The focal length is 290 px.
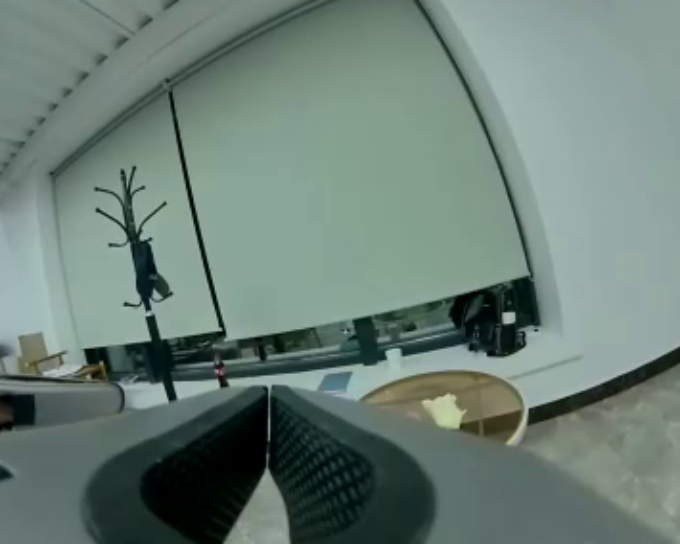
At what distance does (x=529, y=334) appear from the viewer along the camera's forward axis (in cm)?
141.0

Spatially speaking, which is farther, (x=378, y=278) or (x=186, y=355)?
(x=186, y=355)

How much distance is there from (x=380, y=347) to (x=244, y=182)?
4.222 ft

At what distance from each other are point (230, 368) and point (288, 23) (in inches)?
93.70

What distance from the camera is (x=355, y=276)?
5.126 feet

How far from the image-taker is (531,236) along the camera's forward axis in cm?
132.2

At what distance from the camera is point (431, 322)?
84.75 inches

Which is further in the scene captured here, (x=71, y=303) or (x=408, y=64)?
(x=71, y=303)

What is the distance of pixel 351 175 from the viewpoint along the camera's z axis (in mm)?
1516

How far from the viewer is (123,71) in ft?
4.728

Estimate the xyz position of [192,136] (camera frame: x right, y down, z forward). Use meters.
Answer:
(-0.971, -0.925, 1.669)

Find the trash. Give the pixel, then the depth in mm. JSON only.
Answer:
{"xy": [443, 414], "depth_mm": 849}

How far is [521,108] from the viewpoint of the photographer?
45.56 inches

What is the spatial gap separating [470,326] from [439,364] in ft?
0.793

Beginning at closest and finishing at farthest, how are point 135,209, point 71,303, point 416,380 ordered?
1. point 416,380
2. point 135,209
3. point 71,303

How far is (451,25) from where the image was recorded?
3.968 ft

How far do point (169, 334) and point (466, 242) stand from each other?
197.7cm

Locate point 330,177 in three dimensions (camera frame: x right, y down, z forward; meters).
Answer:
(-0.041, -0.514, 1.536)
